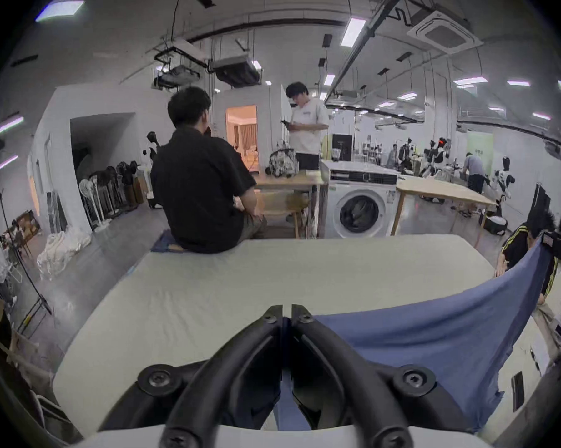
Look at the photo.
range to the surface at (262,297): 58.2 centimetres
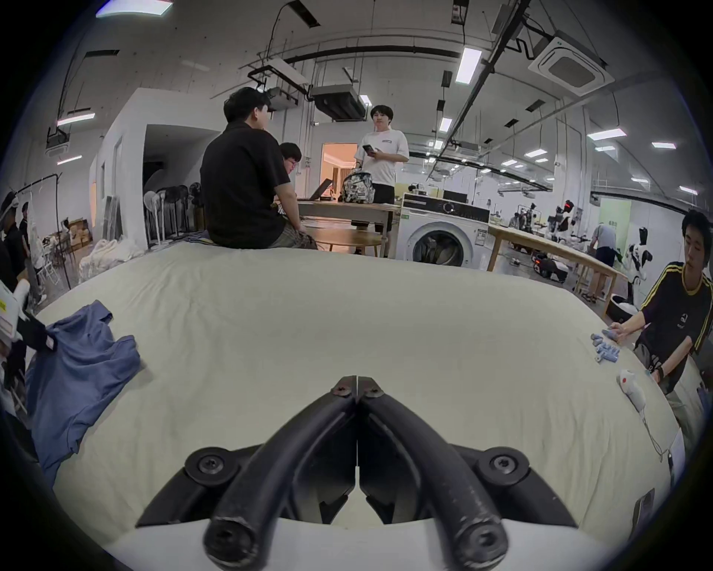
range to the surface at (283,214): 99.1 centimetres
